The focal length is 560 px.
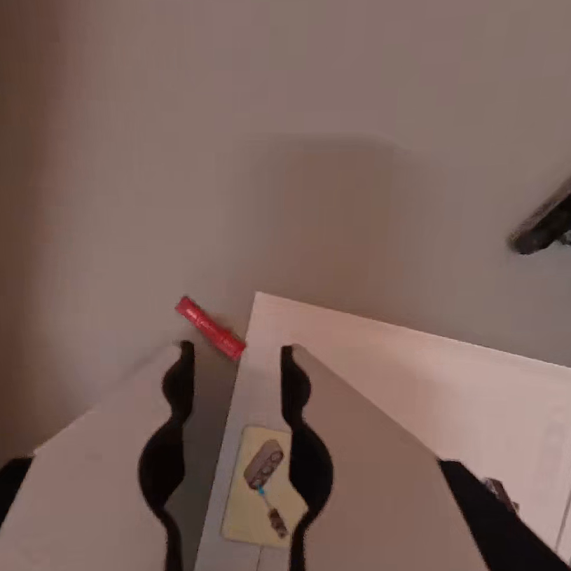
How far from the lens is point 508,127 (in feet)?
0.66

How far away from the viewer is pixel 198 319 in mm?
169

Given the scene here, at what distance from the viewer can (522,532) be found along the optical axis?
80 millimetres

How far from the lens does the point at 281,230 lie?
18.2 cm

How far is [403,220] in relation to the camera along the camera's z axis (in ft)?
0.62

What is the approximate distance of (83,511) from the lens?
0.08 m

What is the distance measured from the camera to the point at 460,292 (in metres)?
0.19

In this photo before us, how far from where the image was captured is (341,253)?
0.607 feet

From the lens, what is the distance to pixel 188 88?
7.14 inches
